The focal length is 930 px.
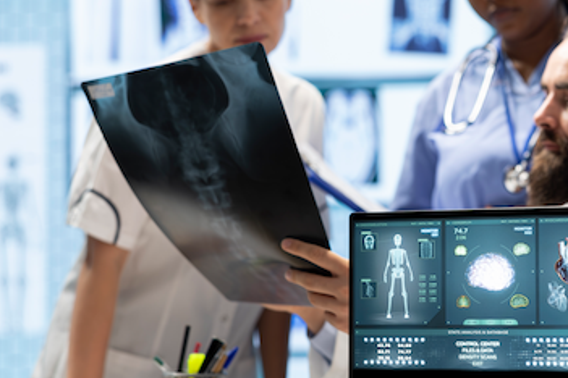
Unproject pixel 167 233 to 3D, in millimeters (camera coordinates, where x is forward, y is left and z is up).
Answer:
(1530, 188, -72)

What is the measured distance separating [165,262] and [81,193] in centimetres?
22

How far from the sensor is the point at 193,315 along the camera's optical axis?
6.13 ft

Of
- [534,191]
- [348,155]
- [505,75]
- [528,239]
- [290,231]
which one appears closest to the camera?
[528,239]

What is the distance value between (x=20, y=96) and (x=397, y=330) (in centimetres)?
251

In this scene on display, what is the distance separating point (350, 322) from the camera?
1.15m

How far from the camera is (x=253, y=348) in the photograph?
201cm

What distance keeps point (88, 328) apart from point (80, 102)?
68.0 inches

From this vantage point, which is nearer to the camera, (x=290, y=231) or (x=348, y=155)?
(x=290, y=231)

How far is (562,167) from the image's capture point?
1674 millimetres

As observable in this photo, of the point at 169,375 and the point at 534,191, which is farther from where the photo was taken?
the point at 534,191

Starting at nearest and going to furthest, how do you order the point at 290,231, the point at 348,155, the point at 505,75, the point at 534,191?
the point at 290,231
the point at 534,191
the point at 505,75
the point at 348,155

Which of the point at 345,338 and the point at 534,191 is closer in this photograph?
the point at 345,338

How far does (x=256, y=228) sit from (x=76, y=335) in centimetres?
57

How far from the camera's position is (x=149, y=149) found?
139cm

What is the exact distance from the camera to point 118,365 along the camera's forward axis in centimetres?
186

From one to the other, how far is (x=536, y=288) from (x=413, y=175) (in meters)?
1.14

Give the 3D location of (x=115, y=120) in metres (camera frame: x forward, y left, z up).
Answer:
(1.40, 0.25, 0.10)

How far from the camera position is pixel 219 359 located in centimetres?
144

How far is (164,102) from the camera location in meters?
1.32

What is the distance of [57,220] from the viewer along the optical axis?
3.30 m

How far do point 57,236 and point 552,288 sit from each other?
2.50 metres

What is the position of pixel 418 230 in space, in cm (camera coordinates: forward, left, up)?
(113, -16, -5)
